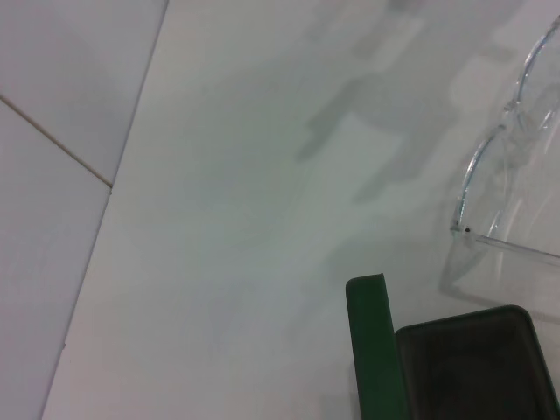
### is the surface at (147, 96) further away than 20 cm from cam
Yep

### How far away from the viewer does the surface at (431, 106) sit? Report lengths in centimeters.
35.2 cm

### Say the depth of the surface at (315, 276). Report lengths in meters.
0.323 m

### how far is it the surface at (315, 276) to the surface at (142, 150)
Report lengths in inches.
9.0 in

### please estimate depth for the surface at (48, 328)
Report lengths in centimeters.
37.9 cm

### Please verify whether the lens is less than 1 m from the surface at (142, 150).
Yep

